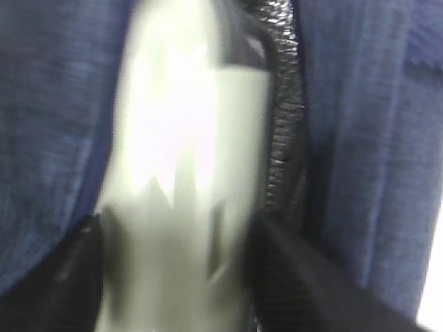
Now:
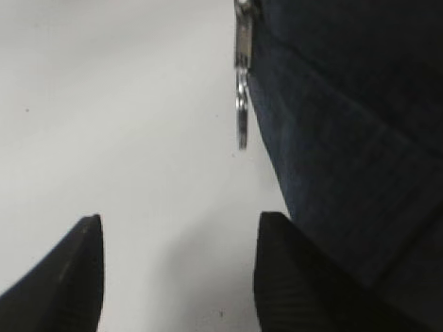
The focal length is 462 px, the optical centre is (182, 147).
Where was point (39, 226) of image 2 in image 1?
out of view
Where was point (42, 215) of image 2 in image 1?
out of view
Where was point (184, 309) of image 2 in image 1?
out of view
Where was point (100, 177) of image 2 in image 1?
out of view
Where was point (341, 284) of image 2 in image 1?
on the gripper
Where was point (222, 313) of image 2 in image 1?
out of view
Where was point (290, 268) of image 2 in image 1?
on the gripper
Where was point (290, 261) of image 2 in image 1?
on the gripper
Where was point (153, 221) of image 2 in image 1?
out of view
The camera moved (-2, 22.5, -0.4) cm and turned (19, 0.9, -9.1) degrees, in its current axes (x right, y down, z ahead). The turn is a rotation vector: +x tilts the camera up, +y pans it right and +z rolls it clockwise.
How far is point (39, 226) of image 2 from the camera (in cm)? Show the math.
In image 1: out of view, so can't triangulate
Estimated depth ≈ 19.9 cm
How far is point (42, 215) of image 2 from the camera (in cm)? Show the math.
In image 1: out of view, so can't triangulate
Estimated depth ≈ 20.1 cm
